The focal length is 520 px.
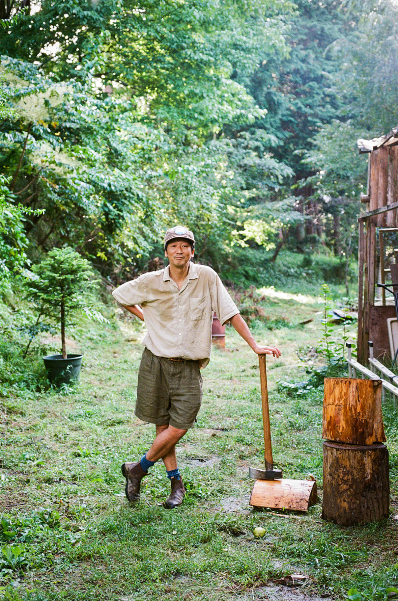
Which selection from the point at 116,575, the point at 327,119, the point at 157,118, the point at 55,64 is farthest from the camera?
the point at 327,119

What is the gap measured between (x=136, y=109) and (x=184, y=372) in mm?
11403

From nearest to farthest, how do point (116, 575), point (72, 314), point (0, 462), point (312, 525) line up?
point (116, 575), point (312, 525), point (0, 462), point (72, 314)

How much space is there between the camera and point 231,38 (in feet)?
47.1

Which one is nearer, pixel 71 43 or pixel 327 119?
pixel 71 43

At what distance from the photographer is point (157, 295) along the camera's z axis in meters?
4.00

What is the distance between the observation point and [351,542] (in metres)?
3.28

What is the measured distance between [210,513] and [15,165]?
734 centimetres

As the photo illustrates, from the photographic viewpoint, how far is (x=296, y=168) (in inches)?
1054

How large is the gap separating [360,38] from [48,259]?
1513cm

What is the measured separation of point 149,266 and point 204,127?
478 centimetres

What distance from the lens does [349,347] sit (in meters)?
7.38

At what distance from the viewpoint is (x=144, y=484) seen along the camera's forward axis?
4449 mm

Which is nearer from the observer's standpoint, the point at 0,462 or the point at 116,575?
the point at 116,575

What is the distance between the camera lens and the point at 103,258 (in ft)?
43.9

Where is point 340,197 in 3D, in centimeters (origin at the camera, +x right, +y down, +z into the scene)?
(649, -473, 2378)

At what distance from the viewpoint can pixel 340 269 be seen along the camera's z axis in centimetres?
2584

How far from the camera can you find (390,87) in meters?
16.1

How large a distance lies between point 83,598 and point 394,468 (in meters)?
2.78

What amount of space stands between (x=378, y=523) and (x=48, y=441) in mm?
3452

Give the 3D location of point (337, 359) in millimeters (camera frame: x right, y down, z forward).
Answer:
(2123, 900, 7930)

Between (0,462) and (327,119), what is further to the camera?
(327,119)

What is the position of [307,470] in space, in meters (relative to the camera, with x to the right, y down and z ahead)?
(0.96, 1.49, 4.56)
